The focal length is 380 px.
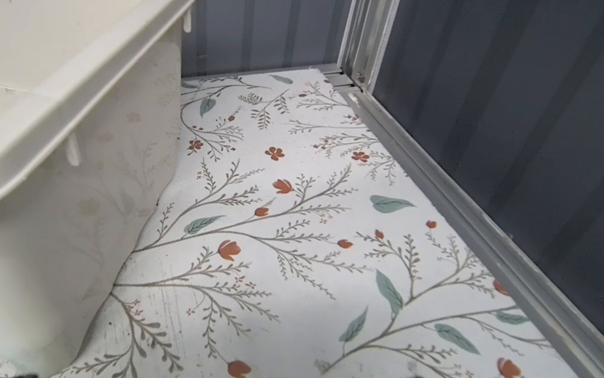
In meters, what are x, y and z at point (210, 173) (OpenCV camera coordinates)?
(-0.078, -0.012, 0.305)

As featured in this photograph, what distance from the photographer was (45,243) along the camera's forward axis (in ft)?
0.42

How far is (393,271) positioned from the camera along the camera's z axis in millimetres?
270

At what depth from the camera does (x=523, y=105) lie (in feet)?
1.13

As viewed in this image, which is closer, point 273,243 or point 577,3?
point 273,243

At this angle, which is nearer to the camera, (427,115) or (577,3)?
(577,3)

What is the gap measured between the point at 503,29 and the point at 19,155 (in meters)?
0.37

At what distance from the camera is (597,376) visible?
275mm

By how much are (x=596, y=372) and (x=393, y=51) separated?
32.7 centimetres

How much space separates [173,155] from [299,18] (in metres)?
0.26

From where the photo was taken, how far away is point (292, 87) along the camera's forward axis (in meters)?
0.42

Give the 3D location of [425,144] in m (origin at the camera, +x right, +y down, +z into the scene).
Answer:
(0.129, -0.046, 0.452)

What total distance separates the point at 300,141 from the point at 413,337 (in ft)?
0.59

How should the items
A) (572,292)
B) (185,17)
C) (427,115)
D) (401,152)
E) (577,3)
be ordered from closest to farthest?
(185,17)
(577,3)
(572,292)
(401,152)
(427,115)

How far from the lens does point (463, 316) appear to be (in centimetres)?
25.6

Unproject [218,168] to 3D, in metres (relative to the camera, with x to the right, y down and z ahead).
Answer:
(-0.072, -0.016, 0.311)

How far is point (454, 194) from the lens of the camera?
0.39 meters

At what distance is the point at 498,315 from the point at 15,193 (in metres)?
0.27

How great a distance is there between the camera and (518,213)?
0.37m

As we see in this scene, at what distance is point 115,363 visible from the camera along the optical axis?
18.7cm

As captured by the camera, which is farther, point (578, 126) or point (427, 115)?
point (427, 115)

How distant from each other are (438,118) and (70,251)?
379 millimetres

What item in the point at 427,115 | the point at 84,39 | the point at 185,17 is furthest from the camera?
the point at 427,115
